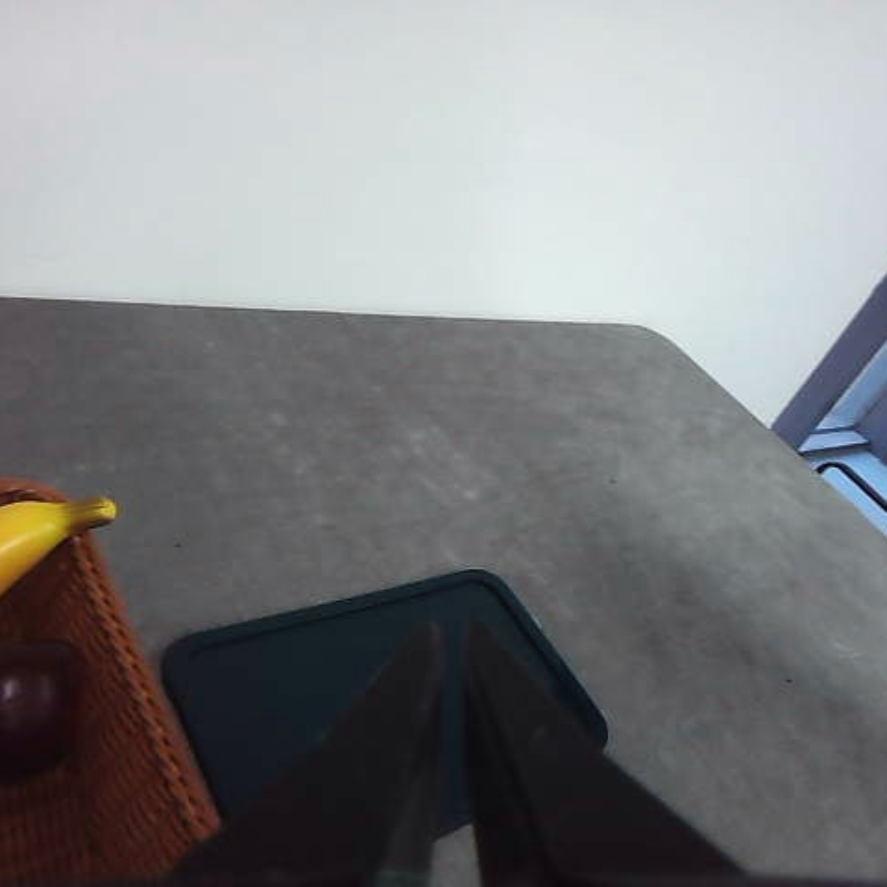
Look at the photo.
Q1. Would tapping the basket @ column 128, row 741 from the right move it closer to the middle of the image?
A1. no

Q2. Would nudging the camera leftward bring the tray @ column 276, row 686 closer to the middle of the view?
A2. yes

